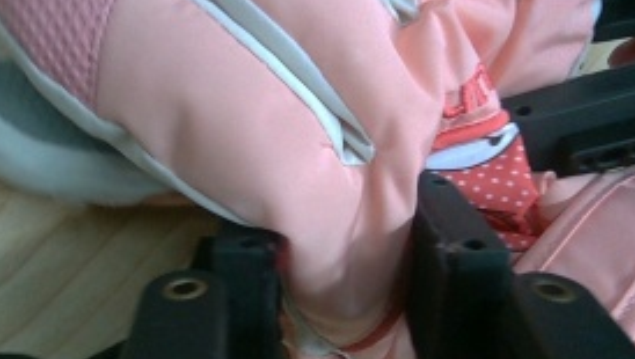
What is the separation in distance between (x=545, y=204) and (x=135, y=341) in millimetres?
73

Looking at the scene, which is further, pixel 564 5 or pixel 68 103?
pixel 564 5

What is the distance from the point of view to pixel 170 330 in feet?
0.202

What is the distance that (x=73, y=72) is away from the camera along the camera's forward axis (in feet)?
0.232

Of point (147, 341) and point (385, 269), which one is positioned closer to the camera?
point (147, 341)

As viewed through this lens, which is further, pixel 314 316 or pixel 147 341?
pixel 314 316

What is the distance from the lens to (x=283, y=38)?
7.6 centimetres

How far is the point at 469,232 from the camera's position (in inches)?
3.08

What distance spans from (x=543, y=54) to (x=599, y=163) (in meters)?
0.023

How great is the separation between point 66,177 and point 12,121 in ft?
0.039

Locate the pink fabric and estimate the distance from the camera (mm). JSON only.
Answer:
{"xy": [265, 91], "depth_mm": 76}

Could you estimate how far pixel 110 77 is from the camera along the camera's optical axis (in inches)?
2.81

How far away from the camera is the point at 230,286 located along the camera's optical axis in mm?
76

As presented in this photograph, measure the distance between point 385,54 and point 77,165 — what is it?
53 mm

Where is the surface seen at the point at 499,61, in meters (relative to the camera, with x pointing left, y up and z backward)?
(-0.034, 0.022, -0.097)

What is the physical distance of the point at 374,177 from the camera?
0.087 meters

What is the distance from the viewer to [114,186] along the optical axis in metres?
0.083

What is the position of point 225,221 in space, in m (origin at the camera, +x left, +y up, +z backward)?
(0.016, -0.007, -0.085)
